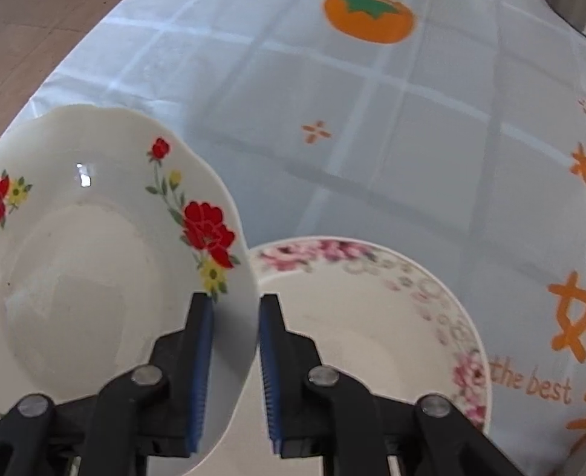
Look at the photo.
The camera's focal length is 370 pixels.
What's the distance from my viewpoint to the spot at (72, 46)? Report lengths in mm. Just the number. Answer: 1549
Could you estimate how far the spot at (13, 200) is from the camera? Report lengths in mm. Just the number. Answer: 145
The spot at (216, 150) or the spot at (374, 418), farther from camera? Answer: spot at (216, 150)
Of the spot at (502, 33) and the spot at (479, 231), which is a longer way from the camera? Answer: spot at (502, 33)
